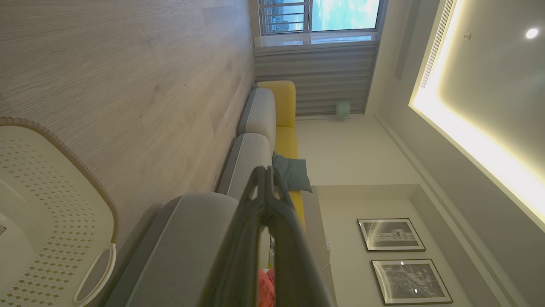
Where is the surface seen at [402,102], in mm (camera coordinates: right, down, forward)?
(2257, -753, 3500)

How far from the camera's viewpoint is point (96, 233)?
1.317 ft

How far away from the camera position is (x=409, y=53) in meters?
3.29

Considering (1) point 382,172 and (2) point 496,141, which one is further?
(1) point 382,172

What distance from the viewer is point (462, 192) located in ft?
7.70

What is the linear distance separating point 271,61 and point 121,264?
3553mm

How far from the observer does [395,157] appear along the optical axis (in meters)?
3.17

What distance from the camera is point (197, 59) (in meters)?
1.19

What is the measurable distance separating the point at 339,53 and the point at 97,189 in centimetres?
397.8

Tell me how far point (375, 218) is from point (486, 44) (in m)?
2.37

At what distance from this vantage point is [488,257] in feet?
6.23

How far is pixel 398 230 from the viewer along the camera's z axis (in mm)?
2512

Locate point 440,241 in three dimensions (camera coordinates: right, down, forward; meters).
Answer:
(1.966, 1.089, 2.301)

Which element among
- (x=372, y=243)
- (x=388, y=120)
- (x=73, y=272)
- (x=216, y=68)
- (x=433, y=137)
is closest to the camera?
(x=73, y=272)

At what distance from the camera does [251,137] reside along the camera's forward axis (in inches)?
73.50

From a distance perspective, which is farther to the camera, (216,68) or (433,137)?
(433,137)

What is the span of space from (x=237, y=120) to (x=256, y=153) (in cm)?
61.3

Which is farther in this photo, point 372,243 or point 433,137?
point 433,137

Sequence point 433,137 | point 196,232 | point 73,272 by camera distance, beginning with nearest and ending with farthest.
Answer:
point 73,272 → point 196,232 → point 433,137

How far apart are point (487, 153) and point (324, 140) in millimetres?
2006

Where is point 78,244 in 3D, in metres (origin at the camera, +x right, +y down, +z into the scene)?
(-0.373, 0.192, 0.389)

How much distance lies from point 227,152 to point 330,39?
3.00 meters

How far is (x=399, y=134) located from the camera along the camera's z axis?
356.8 cm
